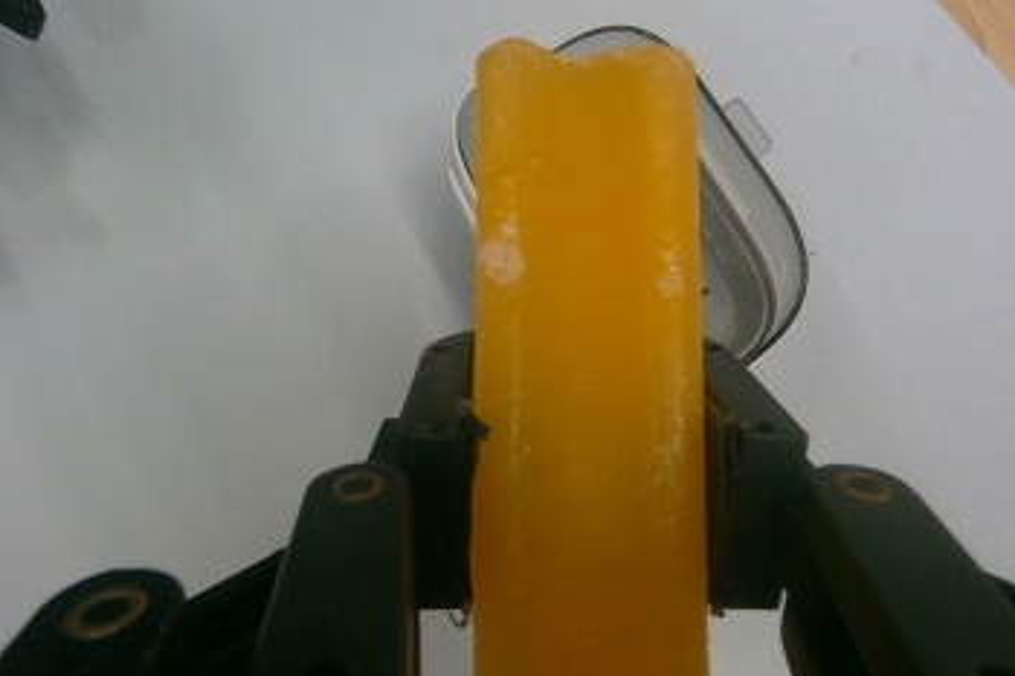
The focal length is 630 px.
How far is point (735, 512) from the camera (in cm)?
7.6
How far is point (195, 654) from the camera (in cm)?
5.9
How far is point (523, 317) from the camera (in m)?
0.083
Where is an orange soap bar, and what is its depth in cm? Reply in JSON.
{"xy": [590, 494], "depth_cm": 8.0}
